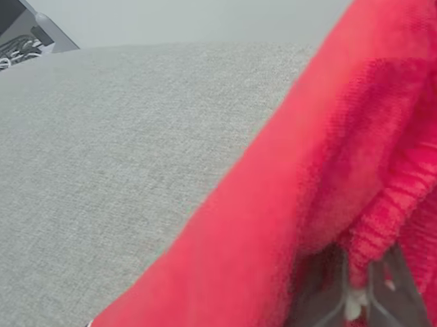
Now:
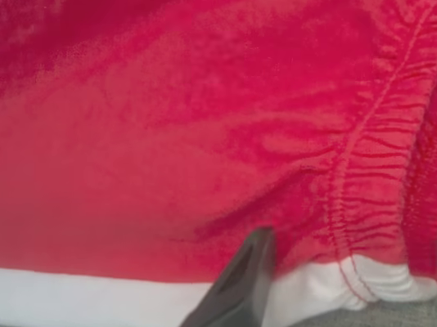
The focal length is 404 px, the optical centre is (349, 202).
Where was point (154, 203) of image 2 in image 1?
out of view
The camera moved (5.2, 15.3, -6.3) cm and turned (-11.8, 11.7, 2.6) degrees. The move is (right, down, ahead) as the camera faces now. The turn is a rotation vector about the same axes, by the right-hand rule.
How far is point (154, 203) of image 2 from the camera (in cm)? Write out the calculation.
Same point in image 1: out of view, so can't triangulate
Depth: about 12.2 cm
